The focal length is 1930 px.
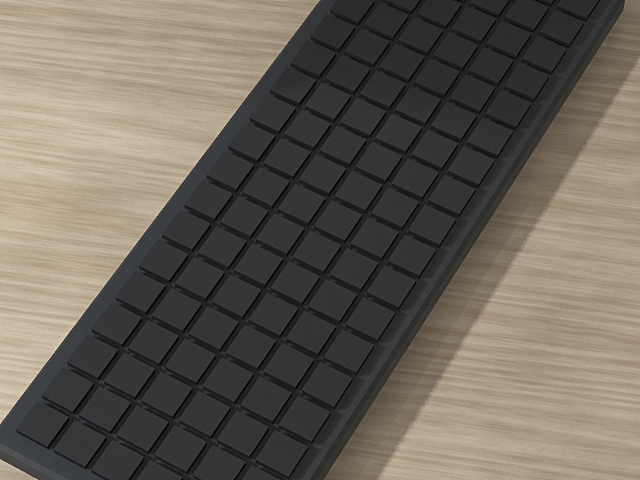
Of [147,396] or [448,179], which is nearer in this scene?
[147,396]

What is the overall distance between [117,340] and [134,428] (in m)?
0.044

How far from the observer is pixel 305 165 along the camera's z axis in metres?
0.892

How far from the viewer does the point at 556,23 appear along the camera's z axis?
3.064 ft

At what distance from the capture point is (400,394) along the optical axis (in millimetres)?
840

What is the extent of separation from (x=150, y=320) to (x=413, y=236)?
0.124 m

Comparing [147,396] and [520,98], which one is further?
[520,98]

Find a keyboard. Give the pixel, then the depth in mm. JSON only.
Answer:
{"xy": [306, 244], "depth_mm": 864}

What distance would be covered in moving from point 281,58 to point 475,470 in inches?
9.07

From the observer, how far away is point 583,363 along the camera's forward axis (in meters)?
0.848

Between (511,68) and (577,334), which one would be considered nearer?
(577,334)

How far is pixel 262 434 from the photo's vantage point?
0.811m

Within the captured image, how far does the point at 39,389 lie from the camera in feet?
2.715

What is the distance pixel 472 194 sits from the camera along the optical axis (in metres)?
0.879

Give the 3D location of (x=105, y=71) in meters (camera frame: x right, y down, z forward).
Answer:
(-0.105, -0.082, 0.942)

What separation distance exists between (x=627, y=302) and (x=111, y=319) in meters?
0.230

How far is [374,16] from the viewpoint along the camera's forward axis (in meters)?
0.938

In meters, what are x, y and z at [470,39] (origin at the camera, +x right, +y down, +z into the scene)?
(0.073, -0.097, 0.932)
